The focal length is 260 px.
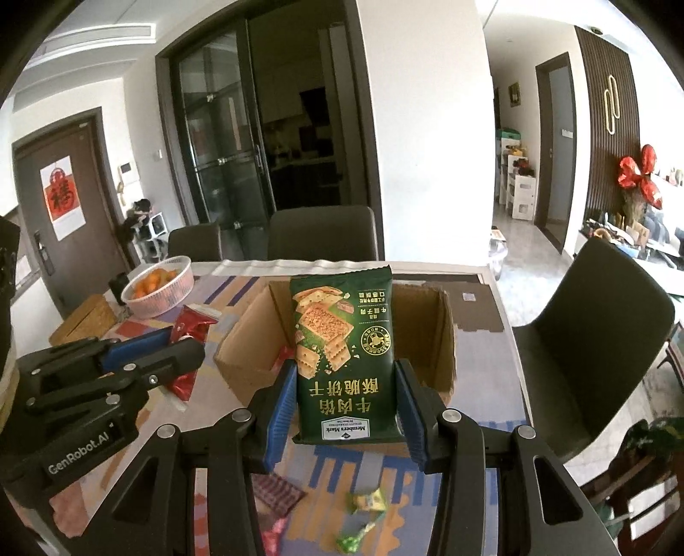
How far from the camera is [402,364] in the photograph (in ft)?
0.348

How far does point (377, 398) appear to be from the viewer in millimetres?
104

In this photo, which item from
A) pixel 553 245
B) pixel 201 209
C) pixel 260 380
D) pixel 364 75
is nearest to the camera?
pixel 260 380

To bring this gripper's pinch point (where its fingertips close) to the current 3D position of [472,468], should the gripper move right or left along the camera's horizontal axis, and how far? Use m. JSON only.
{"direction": "right", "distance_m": 0.031}

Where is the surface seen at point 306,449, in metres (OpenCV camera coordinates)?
(-0.051, 0.197, 0.293)

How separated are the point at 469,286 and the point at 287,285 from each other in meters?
0.404

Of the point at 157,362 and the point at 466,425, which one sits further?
the point at 157,362

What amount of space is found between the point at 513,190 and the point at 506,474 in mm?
3708

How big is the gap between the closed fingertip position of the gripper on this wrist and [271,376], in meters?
0.115

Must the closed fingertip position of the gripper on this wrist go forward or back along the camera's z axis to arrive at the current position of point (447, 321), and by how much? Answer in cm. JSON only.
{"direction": "forward", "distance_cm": 12.8}

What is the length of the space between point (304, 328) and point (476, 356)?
1.181ft

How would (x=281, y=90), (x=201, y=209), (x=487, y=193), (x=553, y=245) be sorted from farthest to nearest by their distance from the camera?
(x=553, y=245) > (x=201, y=209) > (x=281, y=90) > (x=487, y=193)

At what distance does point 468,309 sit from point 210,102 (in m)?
1.950

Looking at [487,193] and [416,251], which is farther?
[416,251]

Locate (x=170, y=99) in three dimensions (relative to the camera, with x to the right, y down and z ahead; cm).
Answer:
(-133.0, -147.4, 123.9)

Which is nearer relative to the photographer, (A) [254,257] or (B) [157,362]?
(B) [157,362]

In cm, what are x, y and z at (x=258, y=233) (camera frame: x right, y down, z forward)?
(-64.4, -44.7, 183.0)

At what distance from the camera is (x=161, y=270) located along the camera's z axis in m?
0.697

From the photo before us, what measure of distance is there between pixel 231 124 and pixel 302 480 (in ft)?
6.166

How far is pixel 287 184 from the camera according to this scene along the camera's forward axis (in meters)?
1.814

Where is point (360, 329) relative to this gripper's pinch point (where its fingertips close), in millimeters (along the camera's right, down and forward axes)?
(5, -22, -16)

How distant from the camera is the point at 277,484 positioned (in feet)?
0.806

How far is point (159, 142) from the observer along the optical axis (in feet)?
4.606

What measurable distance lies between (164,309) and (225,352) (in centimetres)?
50.5

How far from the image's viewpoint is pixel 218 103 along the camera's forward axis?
4.164 ft

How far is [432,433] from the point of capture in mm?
69

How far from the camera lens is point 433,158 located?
1112 millimetres
